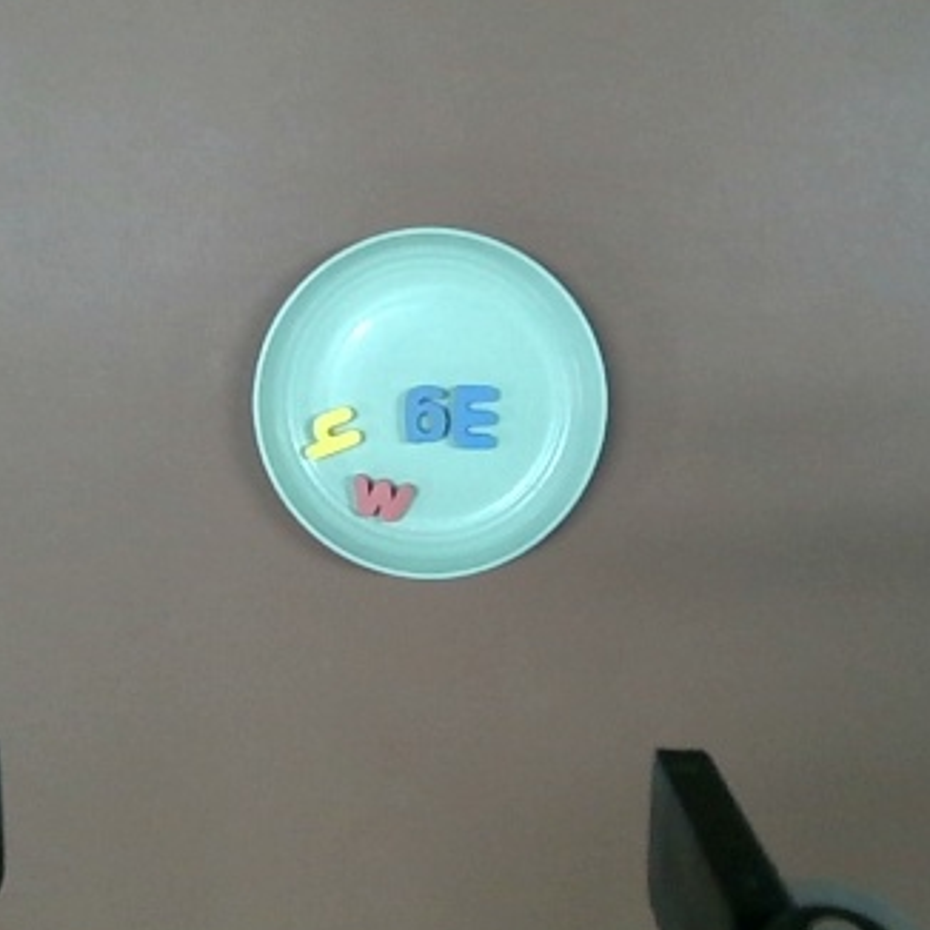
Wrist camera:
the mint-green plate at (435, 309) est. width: 20.0 centimeters
